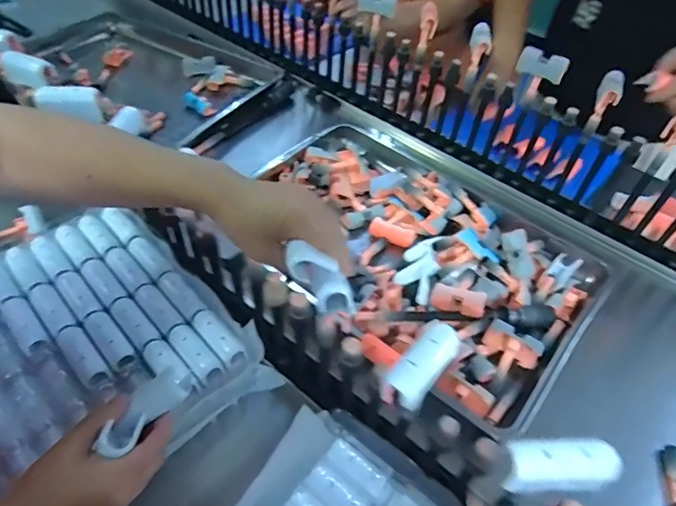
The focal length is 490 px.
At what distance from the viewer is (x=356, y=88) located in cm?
110.9

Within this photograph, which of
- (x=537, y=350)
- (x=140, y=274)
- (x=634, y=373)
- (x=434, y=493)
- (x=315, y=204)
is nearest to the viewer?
(x=315, y=204)

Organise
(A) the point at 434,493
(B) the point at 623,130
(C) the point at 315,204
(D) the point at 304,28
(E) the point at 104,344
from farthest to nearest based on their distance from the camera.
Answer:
(D) the point at 304,28 → (B) the point at 623,130 → (E) the point at 104,344 → (A) the point at 434,493 → (C) the point at 315,204

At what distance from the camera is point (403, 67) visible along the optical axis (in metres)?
0.984

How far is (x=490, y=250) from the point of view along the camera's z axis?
0.776m

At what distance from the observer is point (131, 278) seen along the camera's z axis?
2.025 ft

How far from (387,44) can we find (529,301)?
0.577 meters

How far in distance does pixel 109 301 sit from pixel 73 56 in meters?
0.830

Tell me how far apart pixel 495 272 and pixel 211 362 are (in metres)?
0.455

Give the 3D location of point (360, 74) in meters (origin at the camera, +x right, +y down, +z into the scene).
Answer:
(0.050, -0.397, 1.084)

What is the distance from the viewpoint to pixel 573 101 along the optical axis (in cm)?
102.2

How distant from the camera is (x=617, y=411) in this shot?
0.971 metres

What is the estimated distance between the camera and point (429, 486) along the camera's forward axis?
48.8 centimetres

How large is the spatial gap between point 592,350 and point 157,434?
2.896 ft

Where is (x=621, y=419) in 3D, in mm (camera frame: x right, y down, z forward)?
(561, 330, 968)

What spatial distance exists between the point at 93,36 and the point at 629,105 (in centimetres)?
118.4

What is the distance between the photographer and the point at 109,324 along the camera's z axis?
1.864 ft

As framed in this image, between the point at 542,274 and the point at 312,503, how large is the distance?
0.522 m

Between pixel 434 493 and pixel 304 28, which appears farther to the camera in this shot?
pixel 304 28

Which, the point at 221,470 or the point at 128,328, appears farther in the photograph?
the point at 221,470

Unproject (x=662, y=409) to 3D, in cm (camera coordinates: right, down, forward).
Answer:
(62.4, 30.2, 93.8)

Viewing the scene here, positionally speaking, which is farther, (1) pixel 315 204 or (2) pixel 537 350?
(2) pixel 537 350

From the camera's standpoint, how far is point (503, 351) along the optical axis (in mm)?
686
